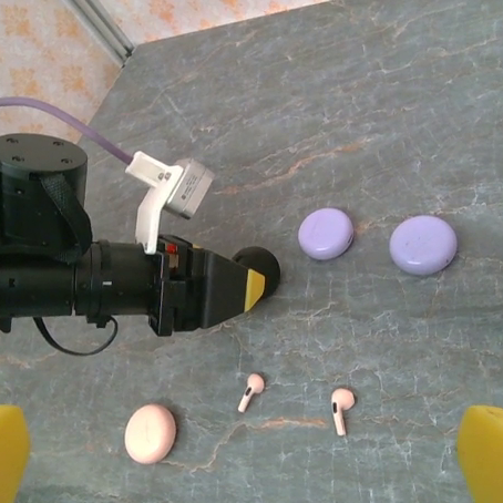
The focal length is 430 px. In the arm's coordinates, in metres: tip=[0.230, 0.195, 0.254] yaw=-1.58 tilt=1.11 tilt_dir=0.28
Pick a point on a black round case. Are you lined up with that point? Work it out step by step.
Black round case: at (258, 266)
Spot straight below the gripper: (430, 500)
Offset right in the picture ≈ -0.098 m
Offset up in the picture ≈ 0.186 m
Picture right, in the arm's axes = (cos(yaw), sin(yaw)) = (cos(-1.58), sin(-1.58)) = (-0.009, -1.000)
Picture up, in the arm's axes = (-sin(yaw), cos(yaw)) = (1.000, -0.009)
Move = offset right × picture right + offset up × picture up = -0.098 × (-0.009, -1.000) + 0.186 × (1.000, -0.009) = (0.187, 0.096) m
Target = tip + move = (0.230, 0.195) + (0.187, 0.096) = (0.417, 0.291) m
Length of the move = √(0.187² + 0.096²) = 0.210 m
Lined up (within 0.02 m)? 0.210 ≥ 0.02, so no
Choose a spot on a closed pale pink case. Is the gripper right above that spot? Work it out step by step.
Closed pale pink case: at (150, 432)
Spot straight below the gripper: (430, 500)
Offset right in the picture ≈ -0.214 m
Offset up in the picture ≈ 0.059 m
Picture right, in the arm's axes = (cos(yaw), sin(yaw)) = (cos(-1.58), sin(-1.58)) = (-0.009, -1.000)
Picture up, in the arm's axes = (-sin(yaw), cos(yaw)) = (1.000, -0.009)
Move = offset right × picture right + offset up × picture up = -0.214 × (-0.009, -1.000) + 0.059 × (1.000, -0.009) = (0.061, 0.213) m
Target = tip + move = (0.230, 0.195) + (0.061, 0.213) = (0.291, 0.408) m
Length of the move = √(0.061² + 0.213²) = 0.222 m
Lined up (within 0.02 m)? 0.222 ≥ 0.02, so no
